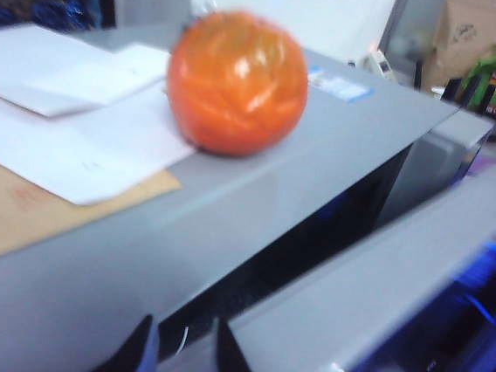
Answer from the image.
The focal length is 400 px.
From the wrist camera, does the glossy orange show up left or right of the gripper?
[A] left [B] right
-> B
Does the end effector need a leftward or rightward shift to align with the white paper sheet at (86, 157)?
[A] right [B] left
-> B
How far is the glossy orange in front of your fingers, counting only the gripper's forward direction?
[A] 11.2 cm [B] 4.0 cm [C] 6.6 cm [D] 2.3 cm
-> A
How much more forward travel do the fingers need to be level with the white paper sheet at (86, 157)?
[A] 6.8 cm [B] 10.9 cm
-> B
